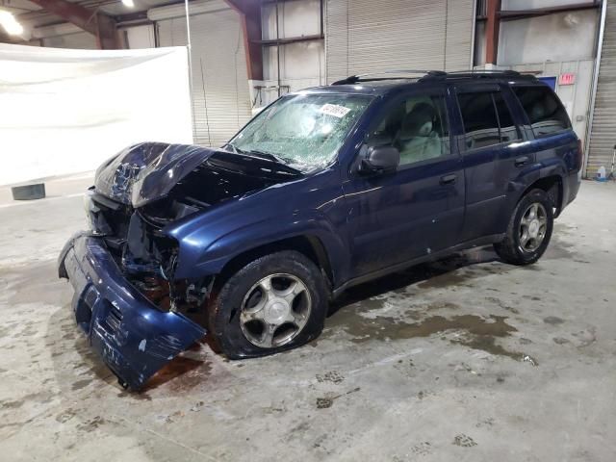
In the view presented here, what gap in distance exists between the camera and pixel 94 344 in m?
2.46

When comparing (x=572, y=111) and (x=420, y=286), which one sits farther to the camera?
(x=572, y=111)

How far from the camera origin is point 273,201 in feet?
8.63

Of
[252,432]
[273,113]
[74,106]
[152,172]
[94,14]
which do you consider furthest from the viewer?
[94,14]

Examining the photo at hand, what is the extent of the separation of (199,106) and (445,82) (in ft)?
39.0

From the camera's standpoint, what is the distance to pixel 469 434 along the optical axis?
211 cm

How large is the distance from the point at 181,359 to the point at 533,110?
3.52 metres

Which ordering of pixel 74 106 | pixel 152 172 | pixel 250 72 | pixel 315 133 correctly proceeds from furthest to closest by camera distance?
pixel 250 72
pixel 74 106
pixel 315 133
pixel 152 172

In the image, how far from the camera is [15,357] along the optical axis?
2896 mm

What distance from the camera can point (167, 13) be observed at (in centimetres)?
1408

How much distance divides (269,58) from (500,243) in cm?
1040

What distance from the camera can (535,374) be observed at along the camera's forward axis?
2.59 metres

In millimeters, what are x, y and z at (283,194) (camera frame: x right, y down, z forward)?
(-138, -203, 2668)

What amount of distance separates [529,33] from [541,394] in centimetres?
929

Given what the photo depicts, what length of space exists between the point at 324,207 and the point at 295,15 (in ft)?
35.8

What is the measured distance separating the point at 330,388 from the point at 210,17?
13.2 meters

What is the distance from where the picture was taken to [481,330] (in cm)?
312

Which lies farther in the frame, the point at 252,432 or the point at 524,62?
the point at 524,62

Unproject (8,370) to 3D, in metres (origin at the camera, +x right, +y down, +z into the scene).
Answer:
(-1.74, 0.81, 2.75)

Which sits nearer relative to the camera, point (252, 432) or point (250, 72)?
point (252, 432)

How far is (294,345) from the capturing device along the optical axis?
2.90 m

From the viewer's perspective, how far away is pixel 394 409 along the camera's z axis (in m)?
2.31

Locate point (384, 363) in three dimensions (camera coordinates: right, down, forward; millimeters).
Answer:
(441, 763, 2738)
